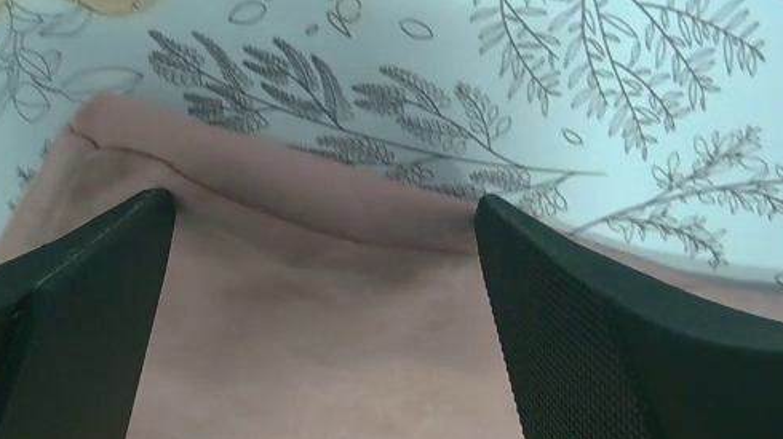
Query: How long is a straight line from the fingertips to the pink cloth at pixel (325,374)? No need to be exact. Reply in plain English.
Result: Something like 2 in.
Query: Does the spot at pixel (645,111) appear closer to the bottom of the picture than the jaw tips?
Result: No.
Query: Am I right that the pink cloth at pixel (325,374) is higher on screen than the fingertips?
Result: No.
